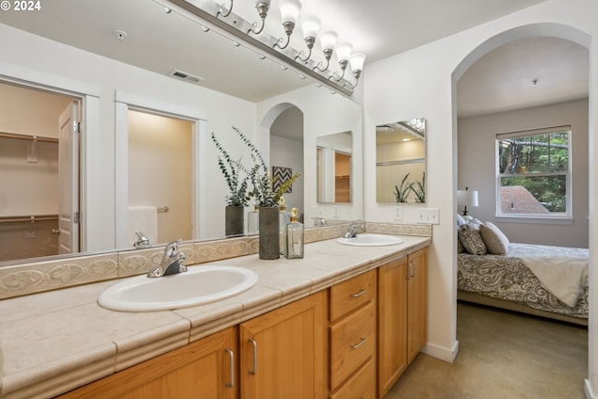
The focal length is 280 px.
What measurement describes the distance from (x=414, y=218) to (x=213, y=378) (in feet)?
6.20

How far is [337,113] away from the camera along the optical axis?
2.32 metres

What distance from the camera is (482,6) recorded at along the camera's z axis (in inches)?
67.6

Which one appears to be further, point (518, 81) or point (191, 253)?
point (518, 81)

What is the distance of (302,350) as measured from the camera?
103 centimetres

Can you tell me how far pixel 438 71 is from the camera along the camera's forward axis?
2.08 meters

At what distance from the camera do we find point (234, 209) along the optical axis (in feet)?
4.99

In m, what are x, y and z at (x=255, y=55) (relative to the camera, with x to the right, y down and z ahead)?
(-0.25, -0.83, 1.63)

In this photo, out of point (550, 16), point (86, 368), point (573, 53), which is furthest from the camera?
point (573, 53)

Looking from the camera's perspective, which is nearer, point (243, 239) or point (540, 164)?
point (243, 239)

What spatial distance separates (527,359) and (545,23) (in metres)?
2.26

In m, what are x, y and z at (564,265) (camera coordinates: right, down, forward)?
(2.39, 0.60, 2.54)

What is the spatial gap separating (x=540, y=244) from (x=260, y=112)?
4910mm

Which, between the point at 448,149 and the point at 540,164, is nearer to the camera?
the point at 448,149

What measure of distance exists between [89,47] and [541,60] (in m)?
3.80

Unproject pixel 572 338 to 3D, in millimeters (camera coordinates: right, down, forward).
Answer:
(2277, 1158, 2350)

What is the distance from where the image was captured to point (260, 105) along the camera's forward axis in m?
1.67

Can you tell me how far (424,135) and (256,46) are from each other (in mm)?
1378

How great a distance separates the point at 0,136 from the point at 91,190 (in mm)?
288

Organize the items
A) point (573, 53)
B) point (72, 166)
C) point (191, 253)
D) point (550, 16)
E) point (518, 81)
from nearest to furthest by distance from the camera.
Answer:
point (72, 166), point (191, 253), point (550, 16), point (573, 53), point (518, 81)

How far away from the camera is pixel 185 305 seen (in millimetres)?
779

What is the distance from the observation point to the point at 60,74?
3.23ft

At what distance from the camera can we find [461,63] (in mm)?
2010
